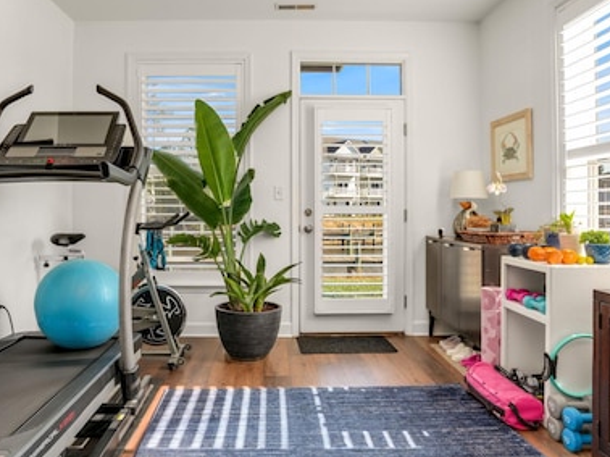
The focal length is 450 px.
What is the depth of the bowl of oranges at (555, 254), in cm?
233.9
